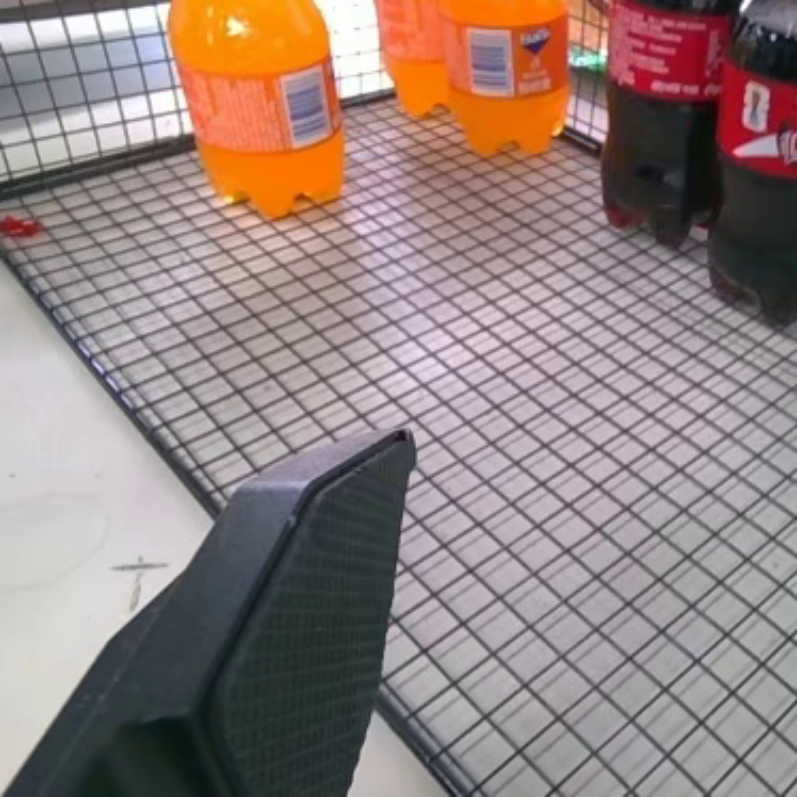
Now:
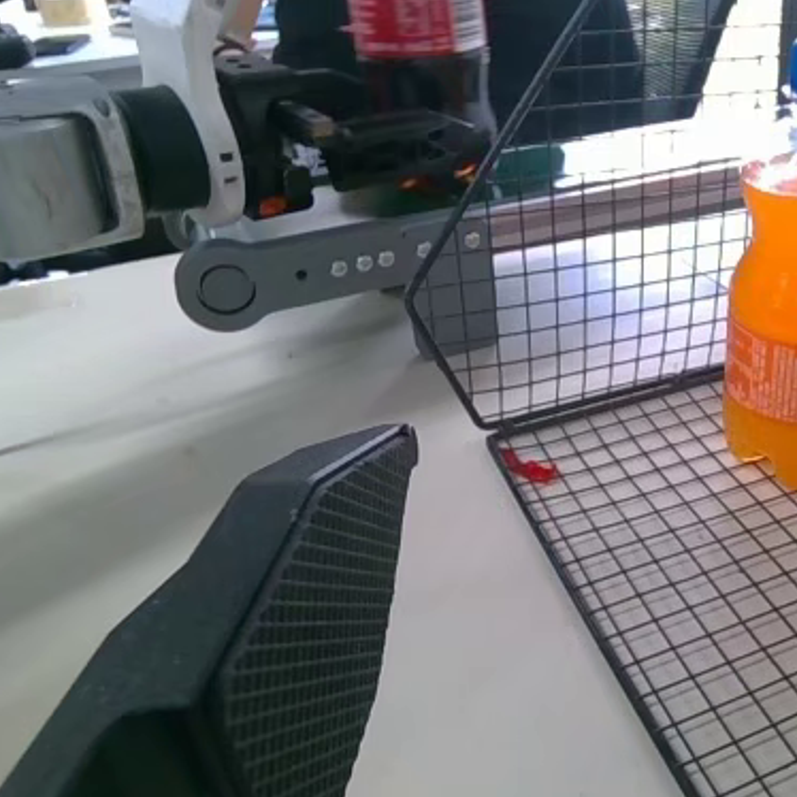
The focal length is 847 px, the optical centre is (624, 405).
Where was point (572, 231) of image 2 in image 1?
[42, 1]
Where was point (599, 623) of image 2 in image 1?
[76, 333]
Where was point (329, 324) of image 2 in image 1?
out of view
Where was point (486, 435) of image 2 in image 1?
out of view
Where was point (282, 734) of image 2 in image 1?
on the gripper
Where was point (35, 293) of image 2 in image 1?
out of view
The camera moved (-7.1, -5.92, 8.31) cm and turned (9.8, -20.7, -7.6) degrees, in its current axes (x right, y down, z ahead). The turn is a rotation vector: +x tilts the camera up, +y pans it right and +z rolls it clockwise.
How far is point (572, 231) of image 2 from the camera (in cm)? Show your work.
In image 1: (42, 1)
Lens distortion: too large to triangulate
Depth by eye: about 44.5 cm
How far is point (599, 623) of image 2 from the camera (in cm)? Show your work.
In image 1: (76, 333)
Lens distortion: too large to triangulate
Depth by eye: about 27.9 cm
